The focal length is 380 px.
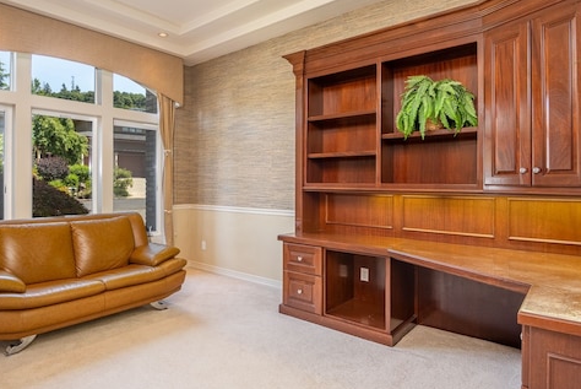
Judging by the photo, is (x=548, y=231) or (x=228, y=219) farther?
(x=228, y=219)

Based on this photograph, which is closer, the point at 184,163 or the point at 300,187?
the point at 300,187

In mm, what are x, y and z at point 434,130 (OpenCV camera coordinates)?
(1110, -500, 3004)

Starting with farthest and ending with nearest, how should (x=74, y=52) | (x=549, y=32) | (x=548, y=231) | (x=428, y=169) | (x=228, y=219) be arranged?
(x=228, y=219), (x=74, y=52), (x=428, y=169), (x=548, y=231), (x=549, y=32)

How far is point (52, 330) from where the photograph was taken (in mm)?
3002

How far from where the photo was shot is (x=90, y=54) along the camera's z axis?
4.13 meters

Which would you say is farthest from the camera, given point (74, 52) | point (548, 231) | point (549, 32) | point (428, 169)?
point (74, 52)

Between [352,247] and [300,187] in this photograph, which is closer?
[352,247]

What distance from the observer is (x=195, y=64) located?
543 cm

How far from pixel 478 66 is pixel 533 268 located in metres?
1.43

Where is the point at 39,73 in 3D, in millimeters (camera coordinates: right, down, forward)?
(-2768, -1339, 3964)

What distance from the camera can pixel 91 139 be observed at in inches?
178

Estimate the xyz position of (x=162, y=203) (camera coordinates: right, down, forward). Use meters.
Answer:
(-1.78, 0.11, 5.18)

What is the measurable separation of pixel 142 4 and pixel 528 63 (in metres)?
3.69

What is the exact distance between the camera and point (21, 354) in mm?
2740

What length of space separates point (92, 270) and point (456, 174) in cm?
343

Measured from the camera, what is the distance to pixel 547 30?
2.40 metres

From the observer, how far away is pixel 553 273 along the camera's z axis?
7.35 ft

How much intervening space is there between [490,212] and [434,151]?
653 mm

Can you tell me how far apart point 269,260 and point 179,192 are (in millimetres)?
1755

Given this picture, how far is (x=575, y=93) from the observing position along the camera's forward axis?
90.6 inches

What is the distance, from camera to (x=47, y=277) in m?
3.35

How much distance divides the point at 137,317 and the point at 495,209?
3.23 m
